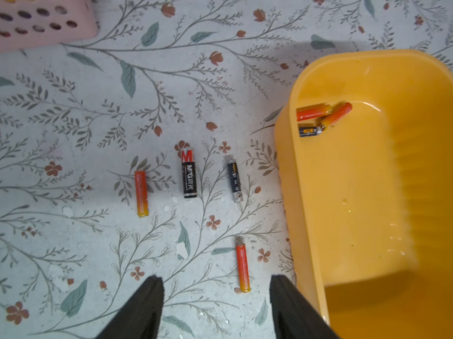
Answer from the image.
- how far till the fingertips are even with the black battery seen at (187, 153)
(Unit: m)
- ~0.125 m
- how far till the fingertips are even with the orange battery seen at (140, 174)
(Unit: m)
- ~0.113 m
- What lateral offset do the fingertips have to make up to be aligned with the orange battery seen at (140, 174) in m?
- 0.081 m left
